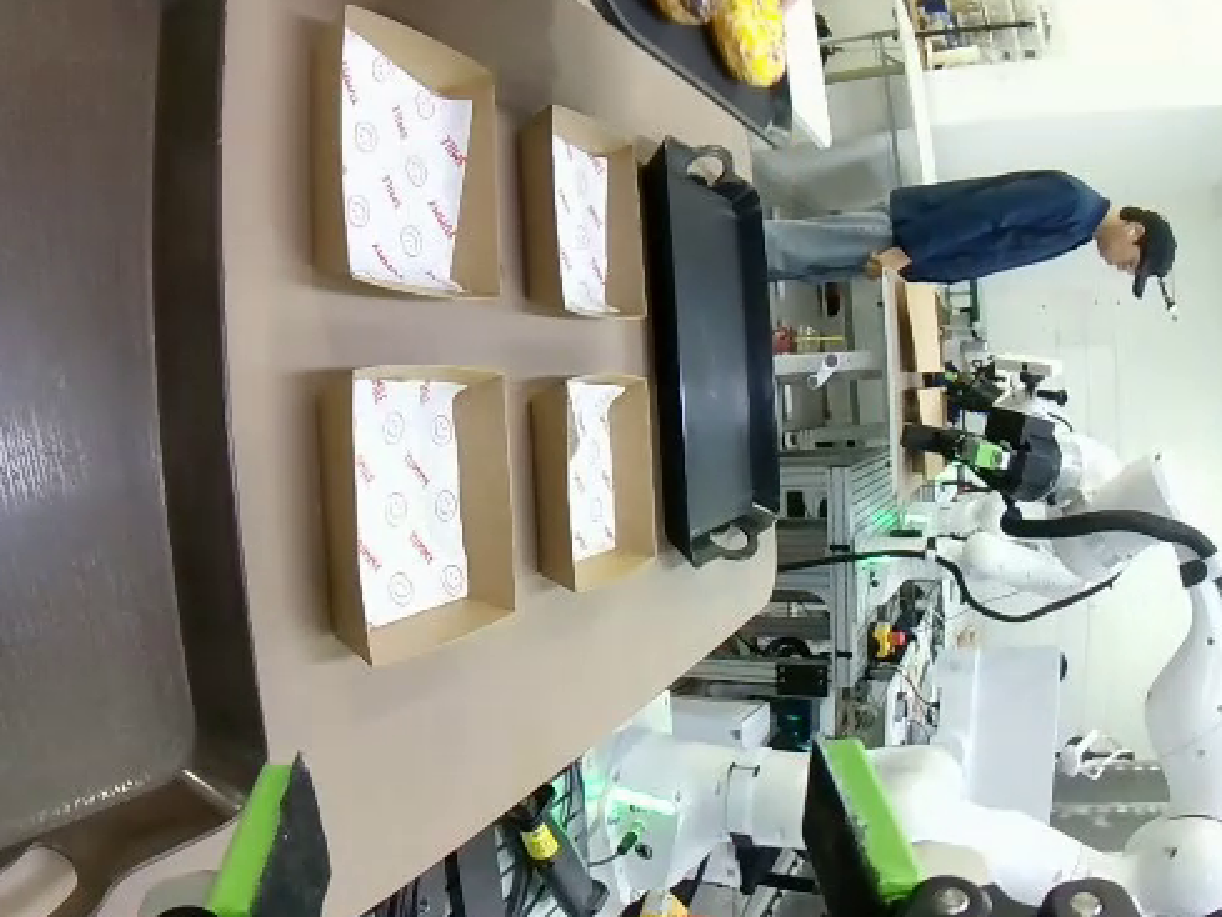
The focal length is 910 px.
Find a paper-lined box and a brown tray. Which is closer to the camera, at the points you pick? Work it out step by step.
Paper-lined box: at (573, 553), depth ≈ 65.9 cm
Brown tray: at (23, 645), depth ≈ 28.9 cm
Depths: 28.9 < 65.9
Closer: brown tray
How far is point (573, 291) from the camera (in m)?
0.661
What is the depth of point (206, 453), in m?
0.353
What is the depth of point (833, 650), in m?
2.553
